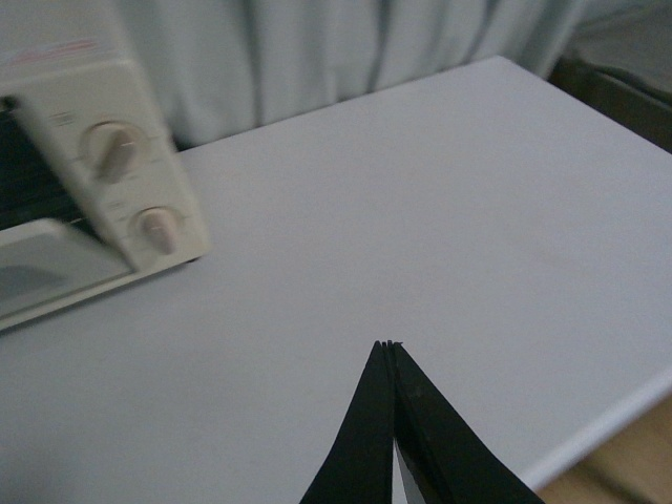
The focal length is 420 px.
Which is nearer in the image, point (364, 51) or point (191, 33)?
point (191, 33)

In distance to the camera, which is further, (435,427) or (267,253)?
(267,253)

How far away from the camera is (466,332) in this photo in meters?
0.34

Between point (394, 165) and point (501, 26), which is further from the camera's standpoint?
point (501, 26)

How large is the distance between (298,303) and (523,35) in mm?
514

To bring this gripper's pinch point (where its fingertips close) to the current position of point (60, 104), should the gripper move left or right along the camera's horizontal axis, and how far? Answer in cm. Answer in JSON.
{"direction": "left", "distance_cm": 16.5}

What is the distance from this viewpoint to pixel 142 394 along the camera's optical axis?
0.33 m

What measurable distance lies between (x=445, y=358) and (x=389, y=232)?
14.1cm

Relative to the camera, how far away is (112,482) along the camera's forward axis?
0.29 m

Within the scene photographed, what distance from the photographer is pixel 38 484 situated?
0.29m

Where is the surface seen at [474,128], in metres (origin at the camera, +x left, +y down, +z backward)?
(-0.169, -0.158, -0.512)

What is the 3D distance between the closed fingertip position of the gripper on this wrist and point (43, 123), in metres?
0.24

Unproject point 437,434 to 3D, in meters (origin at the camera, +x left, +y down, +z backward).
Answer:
(-0.017, 0.029, -0.069)

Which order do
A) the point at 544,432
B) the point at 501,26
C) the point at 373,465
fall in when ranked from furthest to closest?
the point at 501,26, the point at 544,432, the point at 373,465

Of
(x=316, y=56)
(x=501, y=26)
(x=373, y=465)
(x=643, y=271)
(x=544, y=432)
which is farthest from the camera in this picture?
(x=501, y=26)

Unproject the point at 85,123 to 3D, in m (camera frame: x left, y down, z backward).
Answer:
(0.144, -0.077, -0.239)

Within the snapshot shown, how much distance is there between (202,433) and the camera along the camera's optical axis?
30.4 cm

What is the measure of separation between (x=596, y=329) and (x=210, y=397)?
1.031 feet

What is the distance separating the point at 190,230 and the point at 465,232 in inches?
10.11

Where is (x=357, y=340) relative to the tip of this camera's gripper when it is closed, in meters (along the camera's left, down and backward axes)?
(-0.009, 0.046, -0.243)

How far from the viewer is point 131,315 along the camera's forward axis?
0.37m

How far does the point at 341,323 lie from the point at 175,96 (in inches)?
11.48

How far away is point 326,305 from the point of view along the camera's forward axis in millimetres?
367

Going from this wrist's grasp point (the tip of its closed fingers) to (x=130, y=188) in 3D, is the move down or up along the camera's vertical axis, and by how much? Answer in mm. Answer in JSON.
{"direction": "up", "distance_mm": 69}

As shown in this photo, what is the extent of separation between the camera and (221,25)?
15.47 inches

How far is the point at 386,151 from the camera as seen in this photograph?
1.609 ft

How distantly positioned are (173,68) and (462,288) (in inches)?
13.63
